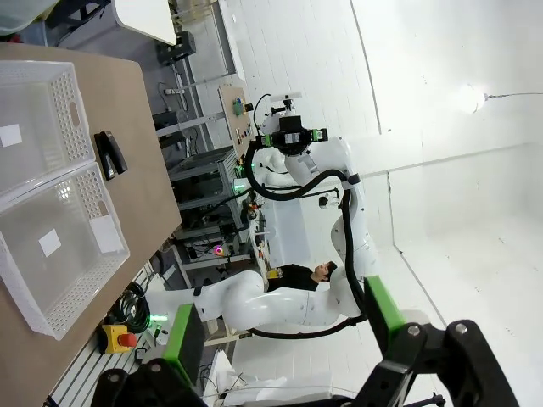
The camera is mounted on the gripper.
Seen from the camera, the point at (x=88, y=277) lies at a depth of 52.2 cm.
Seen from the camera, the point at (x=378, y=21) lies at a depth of 355.4 cm.
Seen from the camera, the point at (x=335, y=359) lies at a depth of 287.1 cm.
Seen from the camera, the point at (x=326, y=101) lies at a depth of 403.0 cm.
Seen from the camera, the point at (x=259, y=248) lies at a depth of 266.8 cm.
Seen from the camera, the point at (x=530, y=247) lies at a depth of 331.7 cm.
